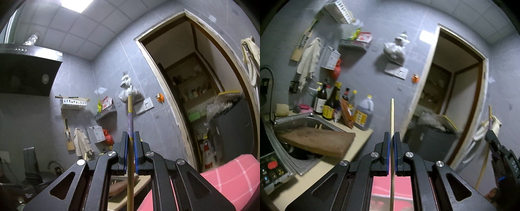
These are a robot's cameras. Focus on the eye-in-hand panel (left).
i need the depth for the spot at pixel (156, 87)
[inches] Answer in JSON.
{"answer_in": 31}
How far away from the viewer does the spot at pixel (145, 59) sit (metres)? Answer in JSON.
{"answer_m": 0.85}
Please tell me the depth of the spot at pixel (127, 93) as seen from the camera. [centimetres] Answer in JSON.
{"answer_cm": 85}
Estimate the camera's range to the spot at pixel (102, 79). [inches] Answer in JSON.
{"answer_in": 47}
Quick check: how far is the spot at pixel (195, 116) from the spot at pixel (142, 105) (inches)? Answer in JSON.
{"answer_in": 50}
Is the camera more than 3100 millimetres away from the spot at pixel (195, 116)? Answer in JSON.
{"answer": false}
